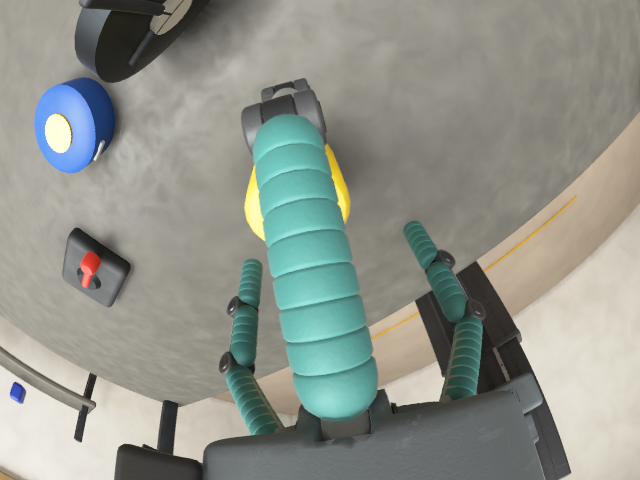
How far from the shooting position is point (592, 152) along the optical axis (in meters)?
0.29

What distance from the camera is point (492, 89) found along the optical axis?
235 mm

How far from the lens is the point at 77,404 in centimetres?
109.4

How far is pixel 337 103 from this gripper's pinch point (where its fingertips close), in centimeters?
13.6

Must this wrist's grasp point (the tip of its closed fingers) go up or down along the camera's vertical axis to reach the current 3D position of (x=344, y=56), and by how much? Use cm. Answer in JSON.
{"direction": "up", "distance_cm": 15.4}

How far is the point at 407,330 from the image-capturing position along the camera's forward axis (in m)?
2.18

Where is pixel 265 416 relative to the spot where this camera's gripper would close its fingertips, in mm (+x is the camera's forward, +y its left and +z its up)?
(-75, 25, -100)

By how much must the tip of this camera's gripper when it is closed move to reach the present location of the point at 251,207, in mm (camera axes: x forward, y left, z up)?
(35, 56, 5)

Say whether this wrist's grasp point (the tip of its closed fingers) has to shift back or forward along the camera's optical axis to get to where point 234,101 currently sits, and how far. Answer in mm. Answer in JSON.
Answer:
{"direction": "forward", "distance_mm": 57}

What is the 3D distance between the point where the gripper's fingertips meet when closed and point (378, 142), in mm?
147

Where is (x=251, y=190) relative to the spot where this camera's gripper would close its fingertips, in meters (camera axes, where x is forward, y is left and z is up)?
(0.030, 0.055, 0.018)

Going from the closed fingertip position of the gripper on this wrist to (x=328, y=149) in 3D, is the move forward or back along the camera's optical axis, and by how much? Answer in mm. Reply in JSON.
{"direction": "forward", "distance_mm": 78}

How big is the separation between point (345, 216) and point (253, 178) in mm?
83

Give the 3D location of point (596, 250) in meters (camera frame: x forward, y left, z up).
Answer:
(1.923, -3.232, -0.123)

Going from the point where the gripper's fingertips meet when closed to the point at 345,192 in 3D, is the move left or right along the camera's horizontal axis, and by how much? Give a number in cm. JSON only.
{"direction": "right", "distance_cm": 2.0}

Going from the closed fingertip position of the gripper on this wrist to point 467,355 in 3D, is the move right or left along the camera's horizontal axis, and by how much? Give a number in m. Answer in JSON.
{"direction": "right", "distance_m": 0.067}

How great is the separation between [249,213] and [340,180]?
0.258 ft

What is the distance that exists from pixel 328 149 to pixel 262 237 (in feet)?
0.35

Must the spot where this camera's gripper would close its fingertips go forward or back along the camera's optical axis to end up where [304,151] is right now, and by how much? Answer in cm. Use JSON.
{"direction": "back", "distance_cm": 12.6}

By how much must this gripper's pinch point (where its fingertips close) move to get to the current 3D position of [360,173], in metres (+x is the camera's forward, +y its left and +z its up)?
(0.125, -0.046, 0.055)
